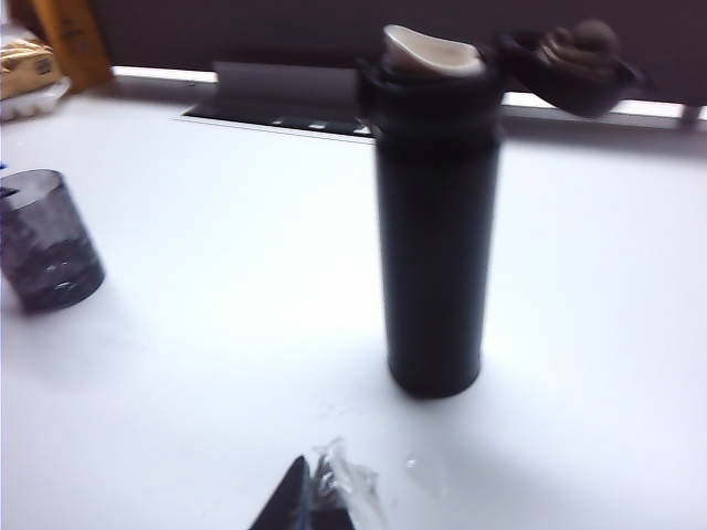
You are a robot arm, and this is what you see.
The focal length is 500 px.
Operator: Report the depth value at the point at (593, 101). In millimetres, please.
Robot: 212 millimetres.
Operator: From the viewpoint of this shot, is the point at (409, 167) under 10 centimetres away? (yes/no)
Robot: No.
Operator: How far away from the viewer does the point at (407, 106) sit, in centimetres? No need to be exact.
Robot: 22 centimetres.
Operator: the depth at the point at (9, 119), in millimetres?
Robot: 851 millimetres.
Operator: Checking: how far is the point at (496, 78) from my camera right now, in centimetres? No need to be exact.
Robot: 22 centimetres.
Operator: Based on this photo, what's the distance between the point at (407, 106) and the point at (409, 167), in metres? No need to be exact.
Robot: 0.03 metres.
